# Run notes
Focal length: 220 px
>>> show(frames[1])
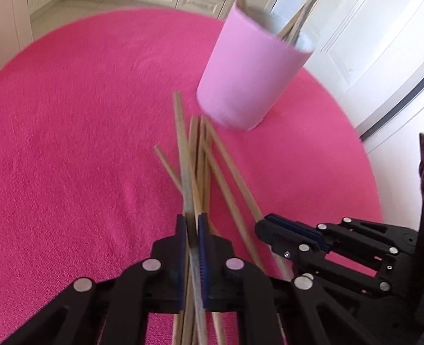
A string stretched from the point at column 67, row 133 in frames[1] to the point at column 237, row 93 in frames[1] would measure 16.1 centimeters.
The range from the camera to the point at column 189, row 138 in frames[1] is 20.4 centimeters.
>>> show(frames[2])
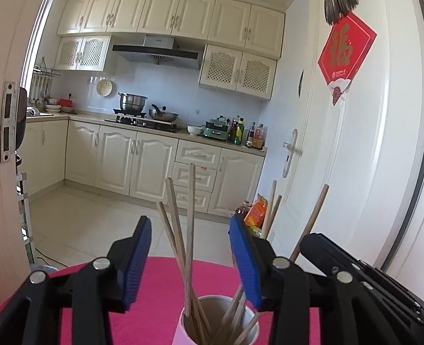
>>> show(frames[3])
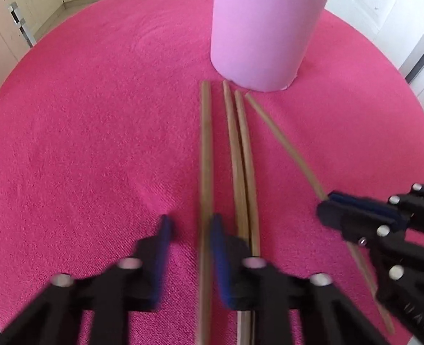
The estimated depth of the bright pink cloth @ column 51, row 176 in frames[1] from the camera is 14.4 centimeters.
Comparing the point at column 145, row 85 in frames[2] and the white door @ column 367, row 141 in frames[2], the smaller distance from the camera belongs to the white door @ column 367, row 141 in frames[2].
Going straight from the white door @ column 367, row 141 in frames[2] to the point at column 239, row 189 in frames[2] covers 165.7 centimeters.
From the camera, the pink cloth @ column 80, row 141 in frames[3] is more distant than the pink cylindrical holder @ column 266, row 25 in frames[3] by 2.7 centimeters.
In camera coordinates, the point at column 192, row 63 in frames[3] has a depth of 18.3 centimeters.
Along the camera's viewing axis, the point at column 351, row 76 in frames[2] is 58.8 centimeters out.
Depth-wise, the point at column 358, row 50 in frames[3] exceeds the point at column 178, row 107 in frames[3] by 6.9 centimeters.
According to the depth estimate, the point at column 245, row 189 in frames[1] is 19.7 centimeters from the camera.
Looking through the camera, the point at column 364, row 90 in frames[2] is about 52.6 centimeters away.
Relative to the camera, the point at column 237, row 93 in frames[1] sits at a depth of 20.0 centimeters.
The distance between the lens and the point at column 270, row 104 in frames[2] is 216.0 centimeters.
